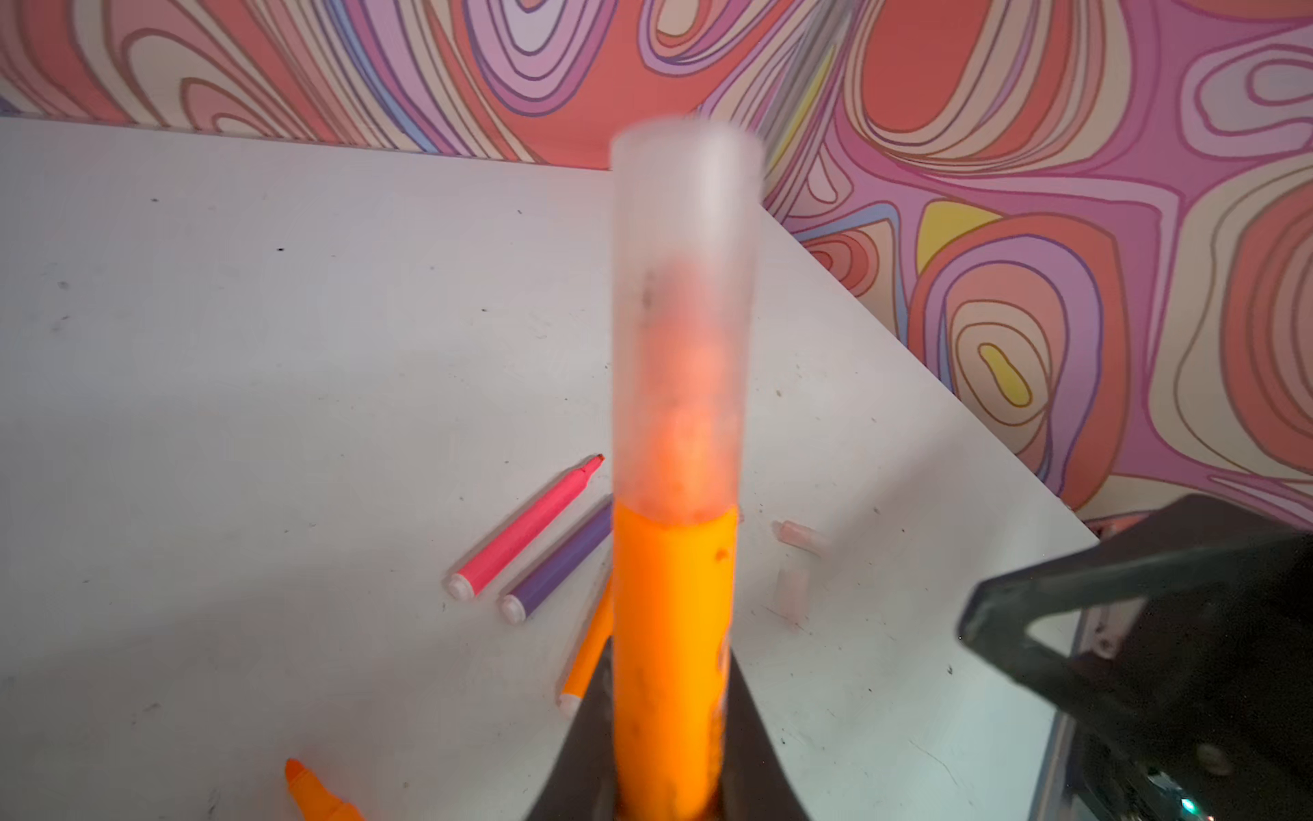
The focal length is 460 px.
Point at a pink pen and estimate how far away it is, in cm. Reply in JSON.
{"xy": [467, 583], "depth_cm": 23.4}
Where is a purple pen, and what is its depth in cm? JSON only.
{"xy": [581, 542], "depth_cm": 27.3}
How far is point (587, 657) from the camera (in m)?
0.237
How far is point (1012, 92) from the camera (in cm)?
56.9
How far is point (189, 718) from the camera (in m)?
0.178
